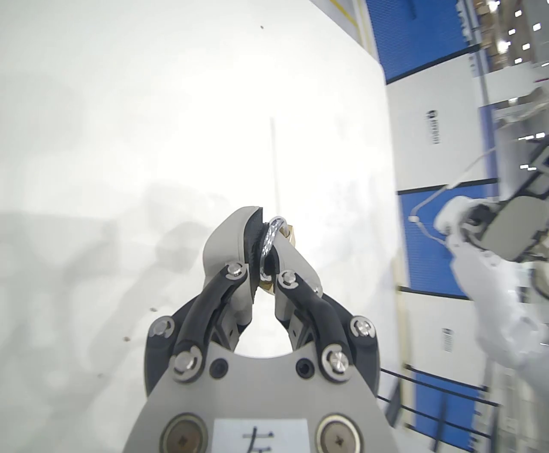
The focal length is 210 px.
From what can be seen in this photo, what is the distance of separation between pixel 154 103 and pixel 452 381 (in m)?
4.519

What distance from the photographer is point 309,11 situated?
0.296 meters

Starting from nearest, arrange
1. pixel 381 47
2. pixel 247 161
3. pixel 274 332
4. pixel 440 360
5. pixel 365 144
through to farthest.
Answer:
pixel 247 161 < pixel 274 332 < pixel 365 144 < pixel 381 47 < pixel 440 360

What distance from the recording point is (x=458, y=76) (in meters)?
1.992

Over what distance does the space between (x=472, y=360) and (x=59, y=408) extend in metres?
4.148

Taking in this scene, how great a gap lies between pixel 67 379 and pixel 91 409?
0.027 m

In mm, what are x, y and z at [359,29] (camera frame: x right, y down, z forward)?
(1117, -2381, 2306)

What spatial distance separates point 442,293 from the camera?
2.651 metres

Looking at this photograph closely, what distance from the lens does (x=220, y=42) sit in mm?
178

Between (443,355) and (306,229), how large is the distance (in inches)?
158.45

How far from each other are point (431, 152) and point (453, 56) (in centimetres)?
102.3

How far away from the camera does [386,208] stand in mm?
583

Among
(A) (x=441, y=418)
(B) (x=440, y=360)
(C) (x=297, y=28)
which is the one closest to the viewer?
(C) (x=297, y=28)

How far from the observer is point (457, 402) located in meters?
2.401

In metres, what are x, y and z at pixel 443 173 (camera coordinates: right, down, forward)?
(2.129, -0.636, 2.362)

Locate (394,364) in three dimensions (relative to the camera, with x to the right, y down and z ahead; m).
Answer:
(2.061, 2.236, 3.163)

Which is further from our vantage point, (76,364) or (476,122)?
(476,122)

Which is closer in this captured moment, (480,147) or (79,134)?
(79,134)

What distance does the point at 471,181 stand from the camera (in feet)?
7.260

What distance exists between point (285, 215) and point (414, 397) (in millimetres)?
4516

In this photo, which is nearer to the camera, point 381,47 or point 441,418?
point 441,418

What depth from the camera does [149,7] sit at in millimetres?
133

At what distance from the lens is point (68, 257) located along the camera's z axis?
11.0 centimetres
